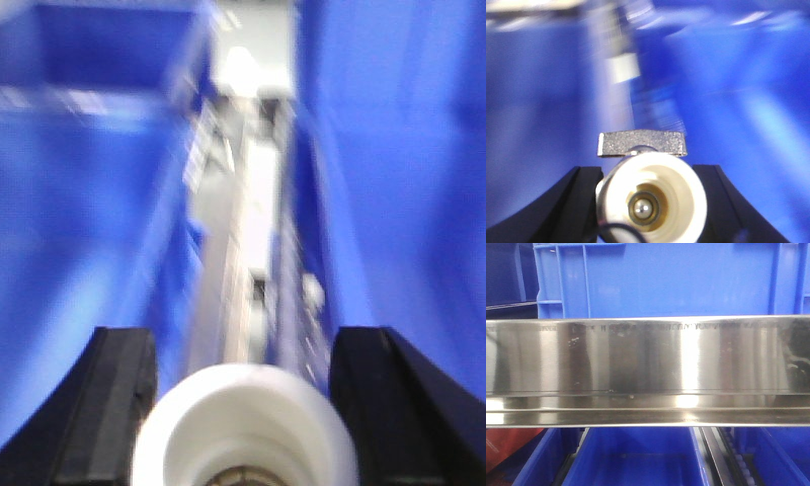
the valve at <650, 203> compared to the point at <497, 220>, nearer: The valve at <650, 203>.
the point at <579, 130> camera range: 41.7 centimetres.
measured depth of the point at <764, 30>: 48.6 centimetres.
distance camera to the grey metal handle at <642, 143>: 11.4 centimetres.
